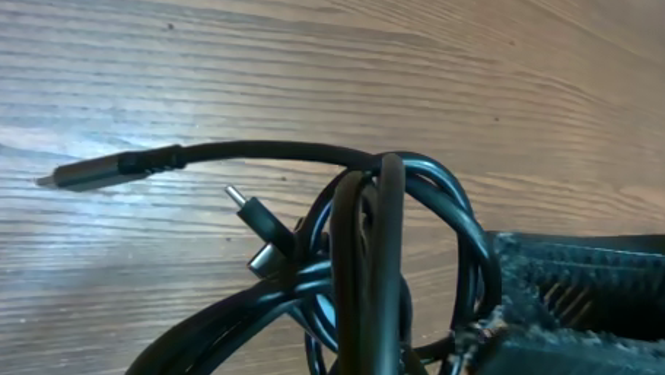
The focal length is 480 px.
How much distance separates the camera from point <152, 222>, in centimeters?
roughly 28.7 cm

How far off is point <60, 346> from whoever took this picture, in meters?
roughly 0.257 m

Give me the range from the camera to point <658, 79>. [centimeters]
roughly 69.8 cm

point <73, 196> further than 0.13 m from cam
yes

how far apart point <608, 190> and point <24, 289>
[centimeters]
roughly 60.3 cm

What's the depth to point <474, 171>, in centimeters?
roughly 43.9 cm

